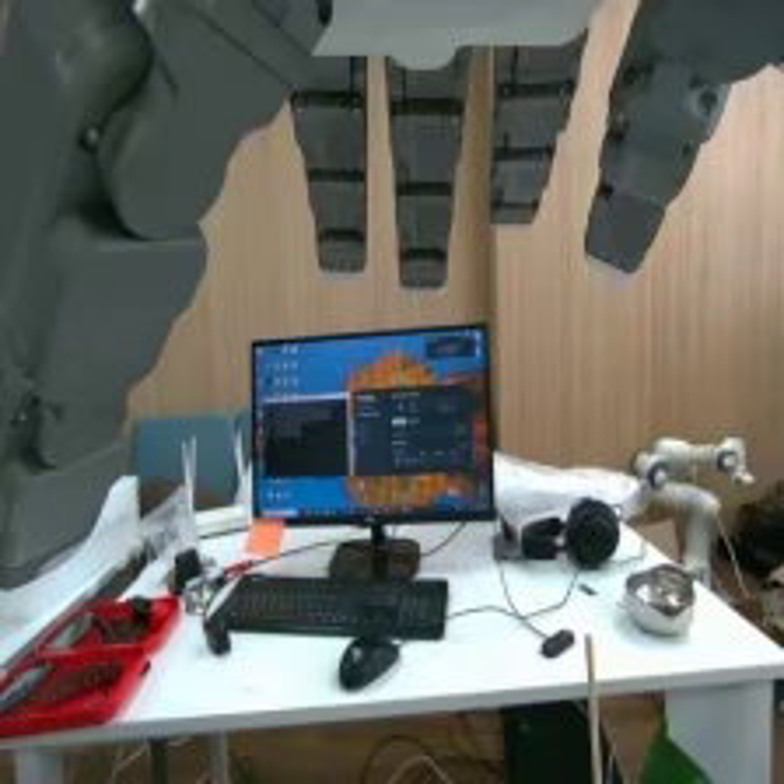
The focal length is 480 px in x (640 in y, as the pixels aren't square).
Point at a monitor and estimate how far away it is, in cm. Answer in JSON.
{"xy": [376, 432], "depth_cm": 107.9}
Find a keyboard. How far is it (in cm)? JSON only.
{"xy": [274, 607], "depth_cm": 92.2}
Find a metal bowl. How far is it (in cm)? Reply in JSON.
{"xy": [659, 600], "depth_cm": 79.7}
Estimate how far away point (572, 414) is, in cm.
262.3
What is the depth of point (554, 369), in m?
2.61
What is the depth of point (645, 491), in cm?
120.5
